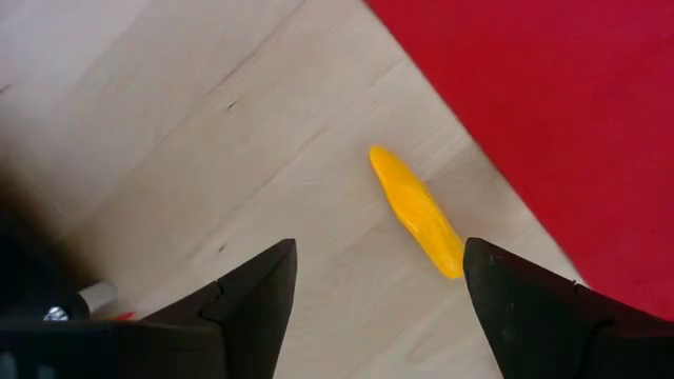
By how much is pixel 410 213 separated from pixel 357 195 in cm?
2.2

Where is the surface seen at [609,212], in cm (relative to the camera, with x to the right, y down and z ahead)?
(10.7, 0.8, 13.5)

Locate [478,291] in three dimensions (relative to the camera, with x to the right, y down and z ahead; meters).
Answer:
(0.033, 0.024, 0.082)

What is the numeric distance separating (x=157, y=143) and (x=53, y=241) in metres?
0.064

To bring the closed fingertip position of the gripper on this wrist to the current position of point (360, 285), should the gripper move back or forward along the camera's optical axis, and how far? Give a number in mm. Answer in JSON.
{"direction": "forward", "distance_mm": 31}

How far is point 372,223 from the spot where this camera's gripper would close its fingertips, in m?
0.030

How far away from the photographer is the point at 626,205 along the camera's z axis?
0.134 m

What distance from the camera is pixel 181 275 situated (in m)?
0.143

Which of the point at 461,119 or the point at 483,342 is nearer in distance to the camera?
the point at 483,342

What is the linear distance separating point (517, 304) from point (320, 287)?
8.8cm

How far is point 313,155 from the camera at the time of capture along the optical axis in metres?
0.137

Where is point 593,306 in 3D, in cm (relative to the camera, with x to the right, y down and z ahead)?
(4.7, 2.1, 6.3)

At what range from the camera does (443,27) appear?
13.1cm

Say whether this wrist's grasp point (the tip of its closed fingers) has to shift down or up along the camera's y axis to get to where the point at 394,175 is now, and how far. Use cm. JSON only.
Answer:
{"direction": "up", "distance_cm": 2.6}

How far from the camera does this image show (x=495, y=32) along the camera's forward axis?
130mm

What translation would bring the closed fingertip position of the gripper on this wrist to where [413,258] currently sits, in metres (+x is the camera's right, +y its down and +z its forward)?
(0.020, 0.008, 0.030)

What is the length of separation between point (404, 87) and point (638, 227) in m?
0.109

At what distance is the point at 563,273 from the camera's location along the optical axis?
0.138 meters

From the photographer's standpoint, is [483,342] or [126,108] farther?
[126,108]

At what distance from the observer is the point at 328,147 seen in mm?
137

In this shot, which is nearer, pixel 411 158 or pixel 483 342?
pixel 483 342

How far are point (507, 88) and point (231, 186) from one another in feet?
0.382

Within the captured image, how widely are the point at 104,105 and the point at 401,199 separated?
0.127m

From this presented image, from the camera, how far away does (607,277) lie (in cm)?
13.8

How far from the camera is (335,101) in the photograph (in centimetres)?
13.6
